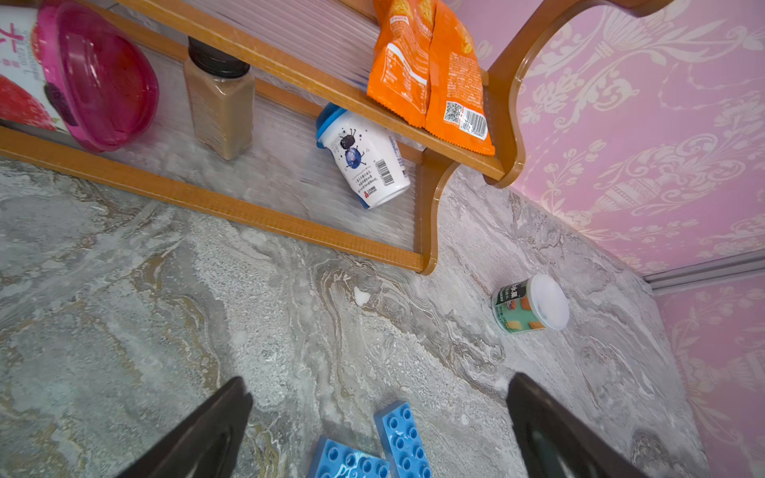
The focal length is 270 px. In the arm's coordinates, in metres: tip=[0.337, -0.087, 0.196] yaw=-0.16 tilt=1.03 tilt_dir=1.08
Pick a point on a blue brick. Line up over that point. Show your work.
Blue brick: at (394, 420)
Spot straight below the gripper: (282, 385)
Gap right in the picture ≈ 0.102 m
Gap up in the picture ≈ -0.028 m
Picture right, in the arm's axes = (cos(yaw), sin(yaw)) = (cos(-0.16), sin(-0.16)) = (0.987, -0.159)
Picture up, in the arm's axes = (-sin(yaw), cos(yaw)) = (0.159, 0.987)
Move = gap right × picture right + gap up × picture up = 0.102 × (0.987, -0.159) + (-0.028) × (0.159, 0.987) = (0.096, -0.044) m
Goal = tip + move = (0.337, -0.087) + (0.096, -0.044) = (0.433, -0.131) m
Distance to move = √(0.096² + (-0.044)²) = 0.106 m
Lined up before moving (within 0.02 m)? 0.106 ≥ 0.02, so no
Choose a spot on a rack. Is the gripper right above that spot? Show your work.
Rack: at (500, 93)
Spot straight below the gripper: (282, 385)
Gap right in the picture ≈ 0.147 m
Gap up in the picture ≈ 0.252 m
Picture right, in the arm's axes = (cos(yaw), sin(yaw)) = (cos(-0.16), sin(-0.16)) = (0.987, -0.159)
Picture up, in the arm's axes = (-sin(yaw), cos(yaw)) = (0.159, 0.987)
Move = gap right × picture right + gap up × picture up = 0.147 × (0.987, -0.159) + 0.252 × (0.159, 0.987) = (0.185, 0.225) m
Goal = tip + move = (0.337, -0.087) + (0.185, 0.225) = (0.522, 0.138) m
Distance to move = √(0.185² + 0.225²) = 0.291 m
Lined up (within 0.02 m)? 0.291 ≥ 0.02, so no
